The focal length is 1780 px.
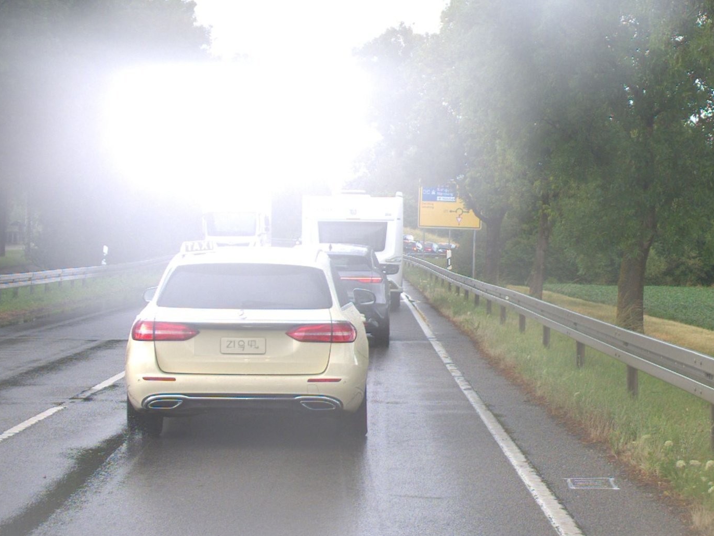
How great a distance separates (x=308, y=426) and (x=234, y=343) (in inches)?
31.2

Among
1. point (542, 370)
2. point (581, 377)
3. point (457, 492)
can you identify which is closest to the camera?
point (457, 492)

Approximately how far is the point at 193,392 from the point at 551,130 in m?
25.1

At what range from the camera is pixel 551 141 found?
3586 cm

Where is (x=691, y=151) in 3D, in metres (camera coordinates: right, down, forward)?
(6.22, -2.14, 32.99)

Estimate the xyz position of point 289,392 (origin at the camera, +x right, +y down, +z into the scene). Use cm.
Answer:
(-47, 88, 1261)

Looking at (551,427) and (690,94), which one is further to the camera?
(690,94)

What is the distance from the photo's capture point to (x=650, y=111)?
110ft

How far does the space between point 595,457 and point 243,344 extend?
2.63 m

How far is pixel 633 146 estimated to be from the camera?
33075 millimetres

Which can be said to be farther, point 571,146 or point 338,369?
point 571,146

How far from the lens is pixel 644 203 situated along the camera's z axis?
34054mm

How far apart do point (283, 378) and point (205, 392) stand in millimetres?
557

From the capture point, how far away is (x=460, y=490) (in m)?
11.0

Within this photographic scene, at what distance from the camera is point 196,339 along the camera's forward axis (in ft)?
41.7

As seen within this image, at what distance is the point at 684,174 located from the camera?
33.8 meters

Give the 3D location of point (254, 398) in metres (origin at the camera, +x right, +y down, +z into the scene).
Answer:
(-0.72, 0.92, 12.63)

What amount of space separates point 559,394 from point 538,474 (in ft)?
18.1

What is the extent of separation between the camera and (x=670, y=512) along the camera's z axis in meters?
10.0

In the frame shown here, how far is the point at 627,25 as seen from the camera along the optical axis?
32.9m

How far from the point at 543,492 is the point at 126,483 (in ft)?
8.51

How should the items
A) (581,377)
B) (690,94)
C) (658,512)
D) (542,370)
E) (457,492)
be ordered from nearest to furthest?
(658,512)
(457,492)
(581,377)
(542,370)
(690,94)

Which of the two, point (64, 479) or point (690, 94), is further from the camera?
point (690, 94)
